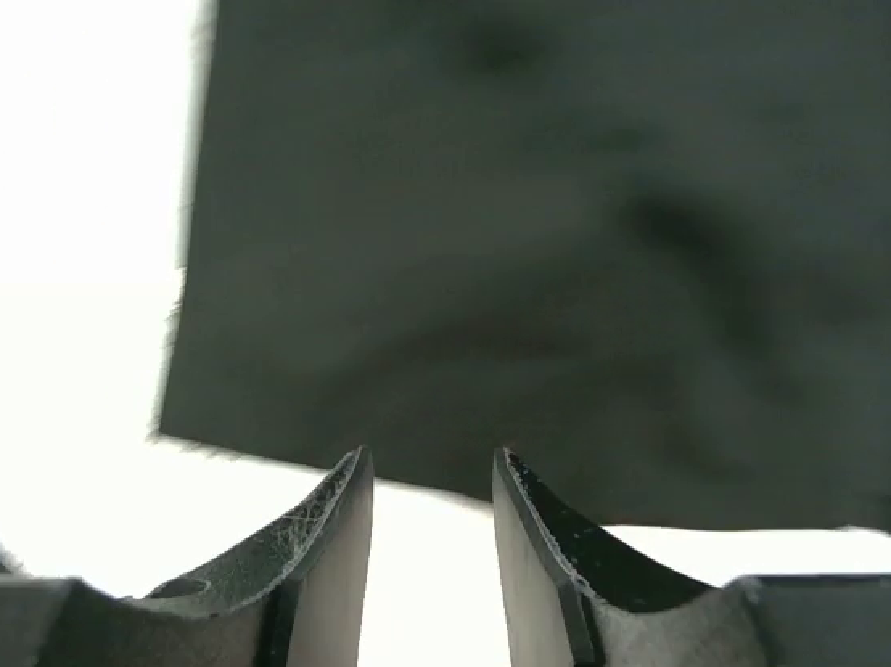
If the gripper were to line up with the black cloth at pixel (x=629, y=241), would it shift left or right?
Right.
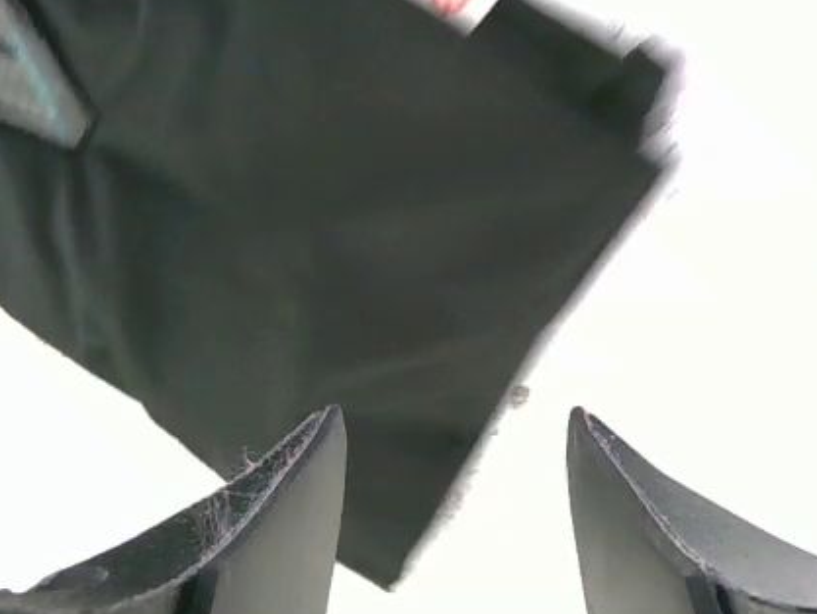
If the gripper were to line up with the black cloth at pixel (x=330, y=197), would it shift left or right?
Left.
